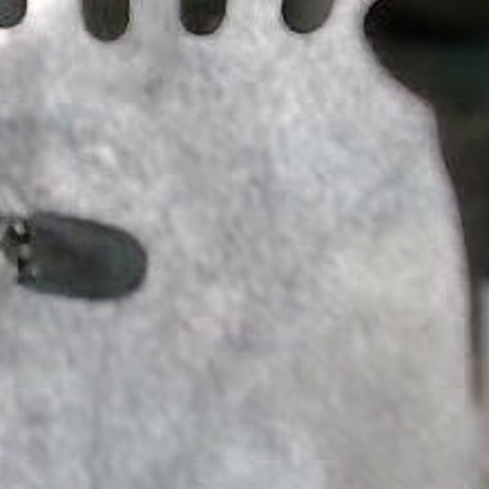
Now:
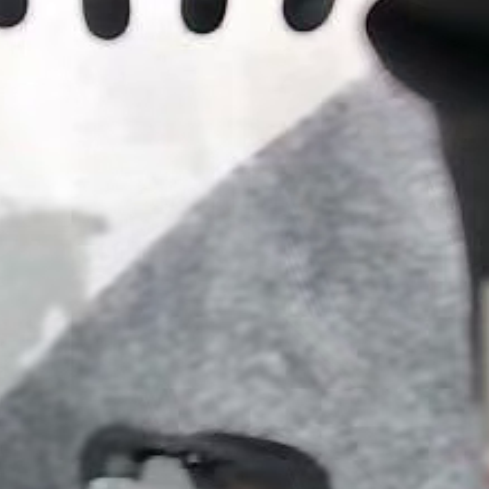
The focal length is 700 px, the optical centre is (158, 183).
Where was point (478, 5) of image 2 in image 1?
on the gripper
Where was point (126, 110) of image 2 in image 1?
out of view
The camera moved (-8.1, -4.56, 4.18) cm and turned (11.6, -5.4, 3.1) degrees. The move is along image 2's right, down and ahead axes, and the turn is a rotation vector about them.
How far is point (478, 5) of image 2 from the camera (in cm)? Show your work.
Match in image 1: it moves with the camera, so can't triangulate
Depth ~ 4.9 cm
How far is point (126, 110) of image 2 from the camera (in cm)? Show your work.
Match in image 1: out of view, so can't triangulate
Depth ~ 64.2 cm
